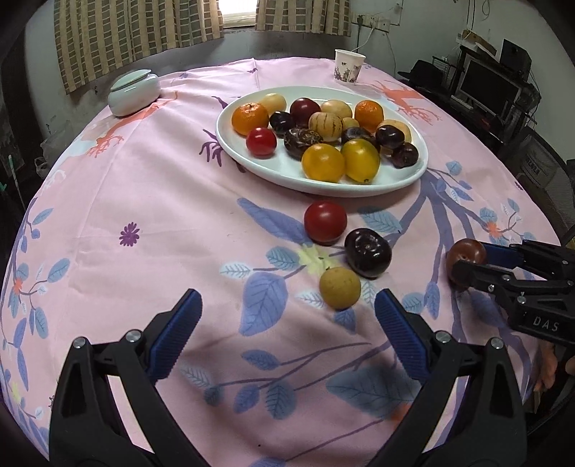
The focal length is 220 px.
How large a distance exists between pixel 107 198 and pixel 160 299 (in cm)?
15.9

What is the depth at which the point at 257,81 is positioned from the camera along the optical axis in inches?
16.29

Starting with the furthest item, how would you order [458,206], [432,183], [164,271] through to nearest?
[432,183], [458,206], [164,271]

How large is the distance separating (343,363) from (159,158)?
11.25 inches

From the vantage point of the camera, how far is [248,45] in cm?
81.4

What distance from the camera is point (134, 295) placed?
0.14 m

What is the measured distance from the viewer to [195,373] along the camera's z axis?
0.11 meters

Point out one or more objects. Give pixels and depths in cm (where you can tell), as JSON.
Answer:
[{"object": "white oval plate", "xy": [280, 169]}, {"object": "paper cup", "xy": [349, 66], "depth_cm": 38.2}, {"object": "tan round fruit", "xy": [340, 287], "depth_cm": 12.6}, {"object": "red tomato", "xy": [325, 221], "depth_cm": 15.7}, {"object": "dark plum", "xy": [368, 252], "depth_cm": 13.5}, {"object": "pale lidded jar", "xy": [134, 92], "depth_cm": 32.5}]

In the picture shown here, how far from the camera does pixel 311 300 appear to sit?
0.14m

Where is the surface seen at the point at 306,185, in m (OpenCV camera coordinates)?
(0.014, -0.032, 0.164)

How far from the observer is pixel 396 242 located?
17.3 cm

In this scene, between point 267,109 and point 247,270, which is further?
point 267,109

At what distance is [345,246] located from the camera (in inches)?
5.80

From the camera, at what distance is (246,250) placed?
16.3 cm

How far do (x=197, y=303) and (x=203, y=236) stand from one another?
76 millimetres

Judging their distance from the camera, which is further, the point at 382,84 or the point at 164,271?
the point at 382,84

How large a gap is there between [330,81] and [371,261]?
47.2 centimetres

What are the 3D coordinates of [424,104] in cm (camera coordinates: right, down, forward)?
(30.8, -27.6, 36.8)
